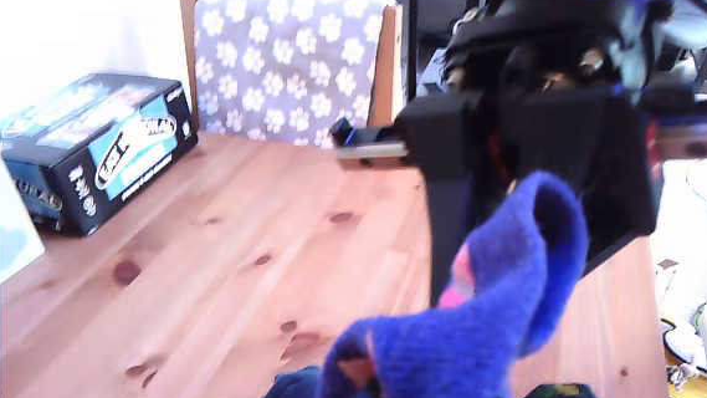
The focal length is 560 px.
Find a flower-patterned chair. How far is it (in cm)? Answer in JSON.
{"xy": [291, 65], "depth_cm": 80.3}
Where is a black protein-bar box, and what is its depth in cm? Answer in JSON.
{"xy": [104, 147], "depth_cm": 62.9}
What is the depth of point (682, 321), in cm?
154.0
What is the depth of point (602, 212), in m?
0.178
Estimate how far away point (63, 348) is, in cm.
49.6
